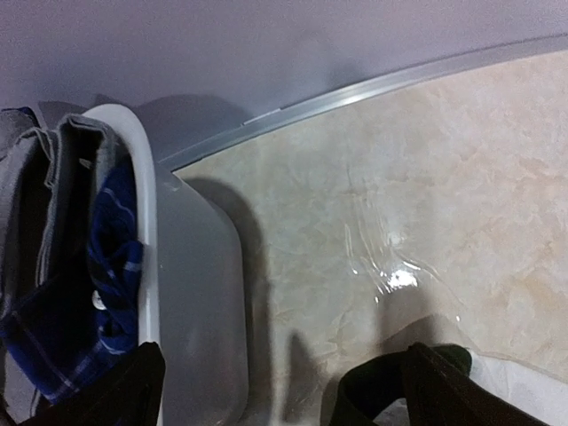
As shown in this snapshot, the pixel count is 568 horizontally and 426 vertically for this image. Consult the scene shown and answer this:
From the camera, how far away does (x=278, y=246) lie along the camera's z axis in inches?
10.23

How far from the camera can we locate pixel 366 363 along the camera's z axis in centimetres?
19.8

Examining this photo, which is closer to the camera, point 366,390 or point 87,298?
point 87,298

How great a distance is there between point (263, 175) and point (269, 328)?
0.141 m

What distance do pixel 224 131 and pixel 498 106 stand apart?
283mm

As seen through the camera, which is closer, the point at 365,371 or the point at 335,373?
the point at 365,371

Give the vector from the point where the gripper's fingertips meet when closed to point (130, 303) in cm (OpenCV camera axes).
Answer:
(-6.5, -1.2, 2.2)

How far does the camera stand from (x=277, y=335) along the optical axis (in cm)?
23.7

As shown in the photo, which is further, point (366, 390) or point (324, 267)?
point (324, 267)

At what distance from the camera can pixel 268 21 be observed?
0.205 metres

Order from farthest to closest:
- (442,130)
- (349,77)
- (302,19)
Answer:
(349,77) > (442,130) > (302,19)

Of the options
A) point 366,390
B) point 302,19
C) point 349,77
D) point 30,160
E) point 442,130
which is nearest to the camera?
point 30,160

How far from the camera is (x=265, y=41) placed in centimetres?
22.4

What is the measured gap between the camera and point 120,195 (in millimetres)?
128

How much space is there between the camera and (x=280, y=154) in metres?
0.285

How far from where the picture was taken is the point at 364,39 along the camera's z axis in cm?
22.9

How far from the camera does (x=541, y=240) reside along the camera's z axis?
0.569 feet

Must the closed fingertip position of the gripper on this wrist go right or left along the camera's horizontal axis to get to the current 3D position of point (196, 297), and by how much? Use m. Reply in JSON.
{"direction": "left", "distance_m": 0.054}

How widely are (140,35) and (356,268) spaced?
0.252m

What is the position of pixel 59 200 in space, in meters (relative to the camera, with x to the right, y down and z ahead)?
(-0.105, -0.004, 0.116)

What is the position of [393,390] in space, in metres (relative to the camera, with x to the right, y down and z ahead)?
(0.075, 0.122, 0.168)

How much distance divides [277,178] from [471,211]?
172 mm

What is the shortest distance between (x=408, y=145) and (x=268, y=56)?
143 millimetres

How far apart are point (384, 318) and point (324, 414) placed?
94 millimetres

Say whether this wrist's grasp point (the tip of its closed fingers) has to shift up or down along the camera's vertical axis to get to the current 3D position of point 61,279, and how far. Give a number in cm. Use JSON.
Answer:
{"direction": "up", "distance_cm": 1.8}

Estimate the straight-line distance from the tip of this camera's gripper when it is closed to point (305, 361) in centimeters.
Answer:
14.9

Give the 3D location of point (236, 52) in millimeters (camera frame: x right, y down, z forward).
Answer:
(-38, -131, 231)
